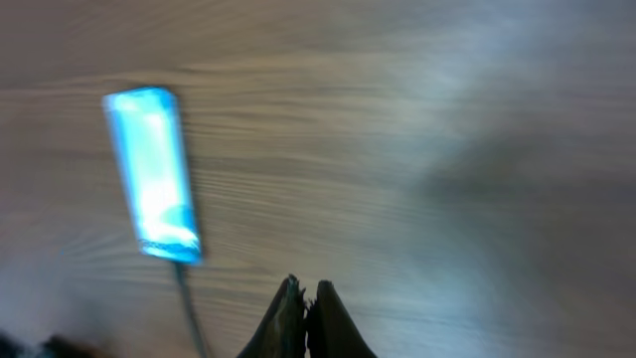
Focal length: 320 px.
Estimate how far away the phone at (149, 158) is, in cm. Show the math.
True size ≈ 15.8 cm
Edges: (137, 88), (166, 258)
Apparent size = sqrt((166 - 137)^2 + (258 - 88)^2) = 172 px
Distance from the camera = focal length * true size / apparent size = 320 * 15.8 / 172 = 29.4 cm
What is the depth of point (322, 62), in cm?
20.2
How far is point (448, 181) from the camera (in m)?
0.18
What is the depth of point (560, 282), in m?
0.17
